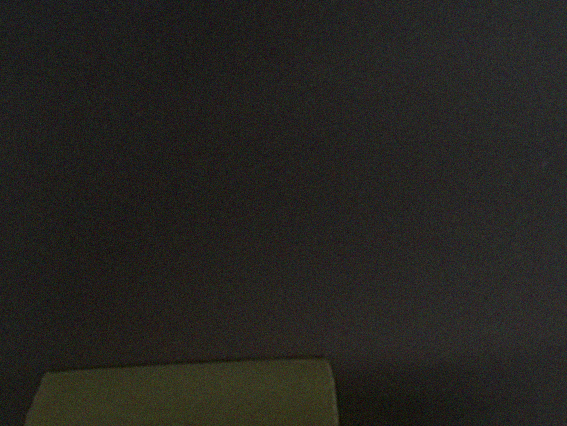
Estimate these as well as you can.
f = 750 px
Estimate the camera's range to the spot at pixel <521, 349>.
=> 15.3 cm.
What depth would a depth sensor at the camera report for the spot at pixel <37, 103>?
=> 12.8 cm.
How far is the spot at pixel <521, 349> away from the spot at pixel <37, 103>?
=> 10.5 cm.
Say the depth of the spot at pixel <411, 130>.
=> 13.1 cm.
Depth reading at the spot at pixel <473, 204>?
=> 13.8 cm.
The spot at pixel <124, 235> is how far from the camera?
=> 14.0 cm.
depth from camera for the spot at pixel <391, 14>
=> 12.2 cm.
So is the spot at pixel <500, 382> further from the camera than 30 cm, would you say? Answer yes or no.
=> No.
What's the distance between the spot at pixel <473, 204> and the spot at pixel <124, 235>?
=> 6.4 cm.
